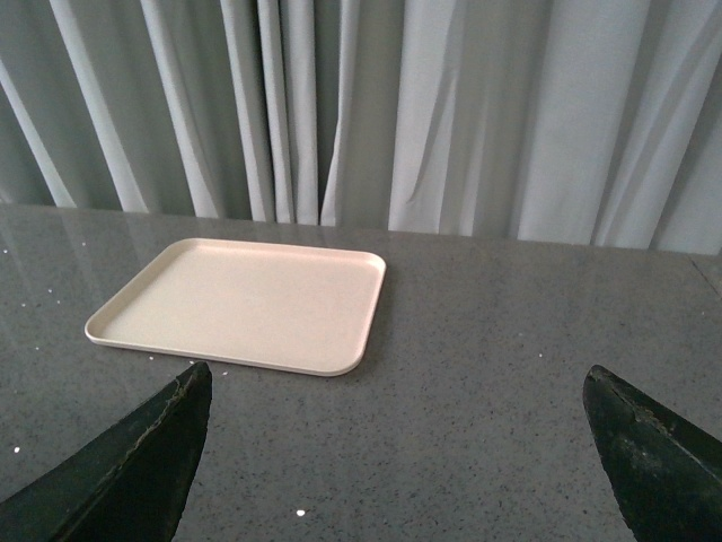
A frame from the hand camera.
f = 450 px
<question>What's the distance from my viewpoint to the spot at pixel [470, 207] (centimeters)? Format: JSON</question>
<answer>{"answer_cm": 64.9}</answer>
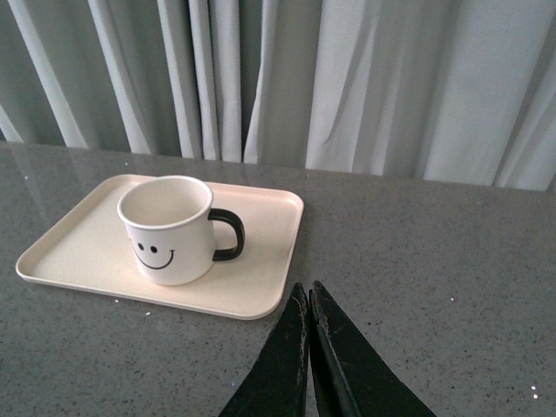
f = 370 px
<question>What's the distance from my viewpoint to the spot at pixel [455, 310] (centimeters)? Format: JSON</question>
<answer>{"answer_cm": 37.0}</answer>
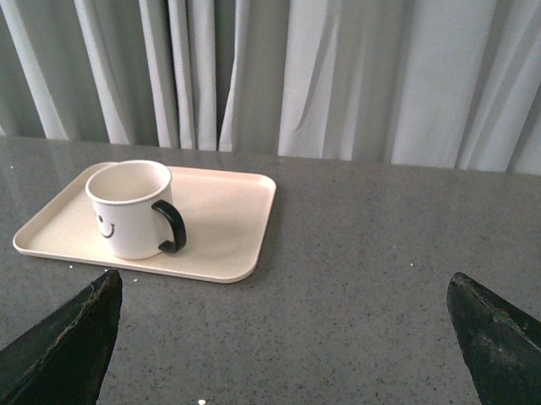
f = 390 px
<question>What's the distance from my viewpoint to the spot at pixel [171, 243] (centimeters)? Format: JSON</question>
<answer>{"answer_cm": 44.8}</answer>
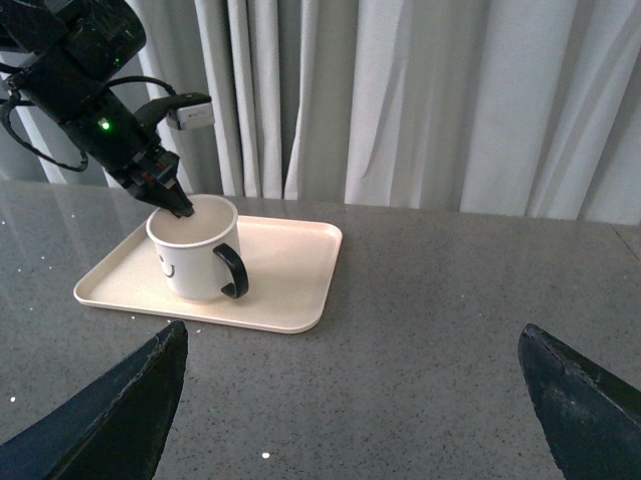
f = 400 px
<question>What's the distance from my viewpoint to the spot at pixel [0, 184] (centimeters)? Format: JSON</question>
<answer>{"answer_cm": 79.5}</answer>
